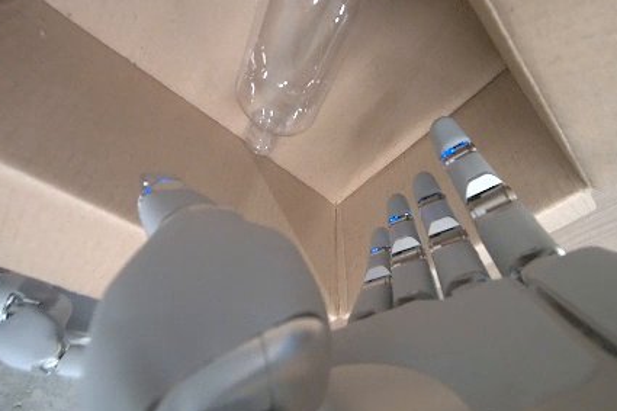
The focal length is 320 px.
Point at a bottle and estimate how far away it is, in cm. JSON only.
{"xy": [295, 31], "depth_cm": 23.3}
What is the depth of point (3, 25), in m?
0.200
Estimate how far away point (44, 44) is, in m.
0.213
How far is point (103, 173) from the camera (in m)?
0.202
